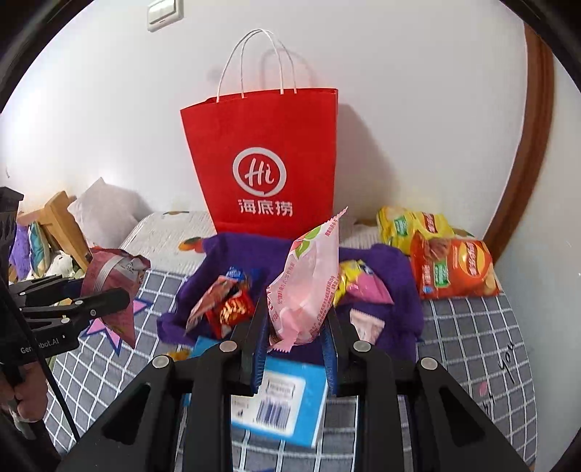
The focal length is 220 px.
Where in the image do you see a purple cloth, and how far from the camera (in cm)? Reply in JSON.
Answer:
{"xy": [396, 287], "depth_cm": 30.9}

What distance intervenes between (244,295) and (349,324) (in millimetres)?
251

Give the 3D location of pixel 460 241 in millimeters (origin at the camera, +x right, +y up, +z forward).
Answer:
(288, 10, 311)

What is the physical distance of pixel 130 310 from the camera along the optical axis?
0.146 metres

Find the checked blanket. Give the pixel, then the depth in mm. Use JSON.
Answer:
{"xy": [472, 327], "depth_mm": 262}

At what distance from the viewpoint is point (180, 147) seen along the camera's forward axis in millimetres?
415

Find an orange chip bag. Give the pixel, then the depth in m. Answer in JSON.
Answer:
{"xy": [454, 269], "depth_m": 0.299}

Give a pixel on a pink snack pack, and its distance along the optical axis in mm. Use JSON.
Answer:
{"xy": [309, 287], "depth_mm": 97}

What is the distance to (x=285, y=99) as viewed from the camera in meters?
0.236

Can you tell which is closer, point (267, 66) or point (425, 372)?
point (425, 372)

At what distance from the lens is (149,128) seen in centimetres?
38.0

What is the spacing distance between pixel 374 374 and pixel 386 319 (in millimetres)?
261

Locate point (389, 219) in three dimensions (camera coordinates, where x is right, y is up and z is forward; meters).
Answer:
(0.180, 0.052, 0.395)

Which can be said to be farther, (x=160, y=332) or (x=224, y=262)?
(x=224, y=262)

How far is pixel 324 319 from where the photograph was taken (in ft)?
0.312

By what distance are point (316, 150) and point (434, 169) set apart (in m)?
0.285

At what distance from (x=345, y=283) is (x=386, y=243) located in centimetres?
14.7

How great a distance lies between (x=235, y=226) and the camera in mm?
405

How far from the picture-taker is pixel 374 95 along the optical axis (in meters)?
0.308

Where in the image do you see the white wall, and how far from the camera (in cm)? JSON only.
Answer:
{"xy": [399, 91], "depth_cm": 29.2}

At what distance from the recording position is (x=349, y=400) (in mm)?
219

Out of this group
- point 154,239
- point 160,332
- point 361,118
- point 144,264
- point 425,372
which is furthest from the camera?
point 154,239

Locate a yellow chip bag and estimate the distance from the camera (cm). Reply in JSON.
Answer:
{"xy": [410, 225], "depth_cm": 37.4}
